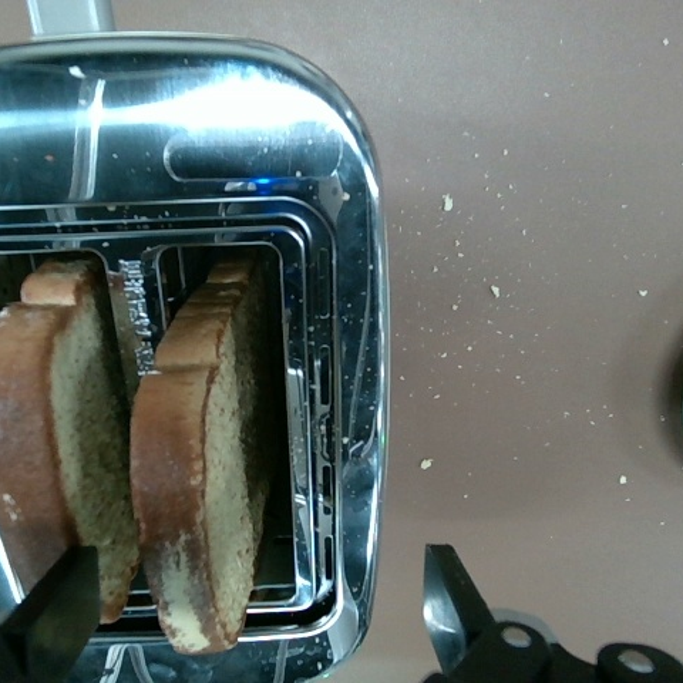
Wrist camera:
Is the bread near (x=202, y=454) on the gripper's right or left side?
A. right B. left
B
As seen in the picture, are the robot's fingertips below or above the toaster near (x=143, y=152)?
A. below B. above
A
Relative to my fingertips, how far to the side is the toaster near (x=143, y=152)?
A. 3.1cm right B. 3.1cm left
B
